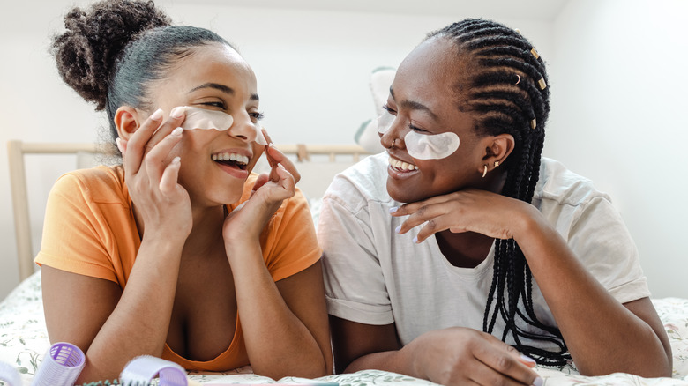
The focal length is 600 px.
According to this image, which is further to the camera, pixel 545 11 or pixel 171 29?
pixel 545 11

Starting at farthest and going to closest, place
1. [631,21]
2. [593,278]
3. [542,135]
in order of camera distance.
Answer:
[631,21], [542,135], [593,278]

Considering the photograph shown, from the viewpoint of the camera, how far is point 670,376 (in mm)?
1097

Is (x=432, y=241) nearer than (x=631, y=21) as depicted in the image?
Yes

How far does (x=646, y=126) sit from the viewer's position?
2.60 meters

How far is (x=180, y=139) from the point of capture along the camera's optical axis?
3.47 ft

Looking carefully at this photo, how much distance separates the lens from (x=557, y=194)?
1.24 m

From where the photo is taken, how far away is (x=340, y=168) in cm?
289

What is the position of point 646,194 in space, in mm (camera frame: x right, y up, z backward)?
(1330, -6, -2648)

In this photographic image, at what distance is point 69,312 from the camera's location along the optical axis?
1.02 metres

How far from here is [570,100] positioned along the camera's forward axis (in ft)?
10.6

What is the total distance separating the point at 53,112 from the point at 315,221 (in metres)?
1.49

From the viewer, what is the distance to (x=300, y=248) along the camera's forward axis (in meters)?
1.22

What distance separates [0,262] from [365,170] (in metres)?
2.23

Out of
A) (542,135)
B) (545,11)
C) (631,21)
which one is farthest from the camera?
(545,11)

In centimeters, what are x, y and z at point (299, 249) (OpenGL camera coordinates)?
(-9, -11, -121)

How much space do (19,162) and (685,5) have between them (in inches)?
112

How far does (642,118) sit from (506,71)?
70.9 inches

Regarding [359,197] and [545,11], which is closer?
[359,197]

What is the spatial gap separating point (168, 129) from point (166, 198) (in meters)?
0.12

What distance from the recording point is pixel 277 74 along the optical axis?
3.00 metres

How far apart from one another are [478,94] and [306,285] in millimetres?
492

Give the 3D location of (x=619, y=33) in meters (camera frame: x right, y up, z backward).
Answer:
(1.27, 0.74, -2.77)
